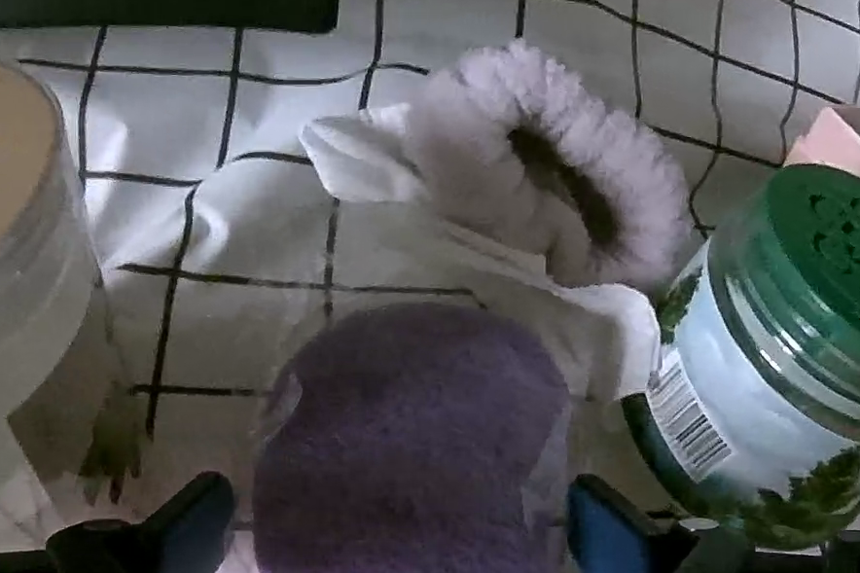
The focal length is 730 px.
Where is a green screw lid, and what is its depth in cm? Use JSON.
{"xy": [858, 267], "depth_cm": 13.0}
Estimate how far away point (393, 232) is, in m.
0.181
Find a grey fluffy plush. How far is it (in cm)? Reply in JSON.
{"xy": [522, 157], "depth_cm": 17.1}
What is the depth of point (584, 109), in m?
0.161
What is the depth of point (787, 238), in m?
0.133
